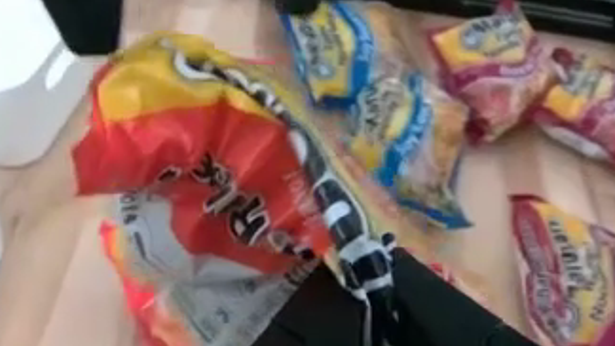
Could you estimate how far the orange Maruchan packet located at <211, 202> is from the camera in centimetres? Estimated at 10.6cm.
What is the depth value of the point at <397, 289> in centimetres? It's 8.7cm away.
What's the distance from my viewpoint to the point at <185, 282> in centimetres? Roughly 12.0cm from the viewpoint.
